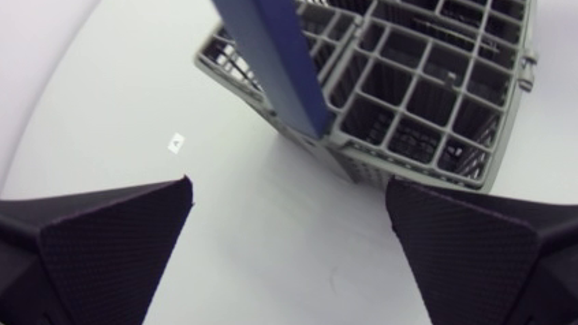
From the lens, the spot at pixel (384, 260) is about 0.206 meters away.
From where the picture was taken, the spot at pixel (271, 321) is about 0.220 meters away.
Between the spot at pixel (133, 292) and the spot at pixel (332, 48), the one more in the foreground is the spot at pixel (133, 292).
The spot at pixel (228, 273) is at a depth of 0.240 meters.
A string stretched from the spot at pixel (384, 260) to the spot at pixel (133, 292) would measure 0.177 meters.
The actual distance between the spot at pixel (228, 273) and the spot at pixel (332, 48) is close to 0.194 meters.
The camera sees the spot at pixel (153, 206) at a depth of 0.079 meters.
Measured in 3D, the distance from the spot at pixel (223, 242) to the spot at pixel (271, 321) is 0.076 meters.
